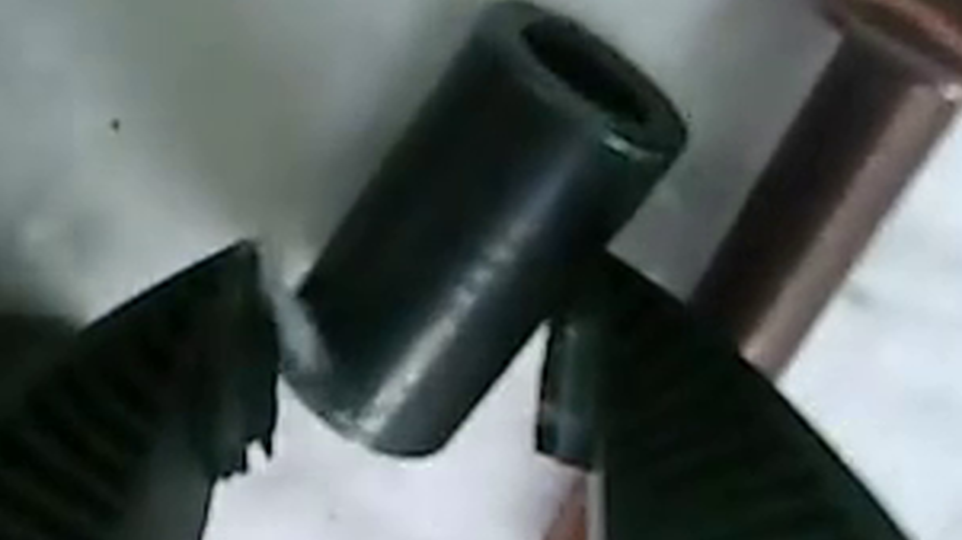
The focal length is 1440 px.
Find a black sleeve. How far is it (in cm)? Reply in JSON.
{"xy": [481, 222], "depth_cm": 12.0}
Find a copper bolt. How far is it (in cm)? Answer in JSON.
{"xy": [880, 116], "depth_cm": 11.6}
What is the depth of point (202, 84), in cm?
12.6
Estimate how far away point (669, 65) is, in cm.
12.4
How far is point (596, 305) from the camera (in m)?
0.12
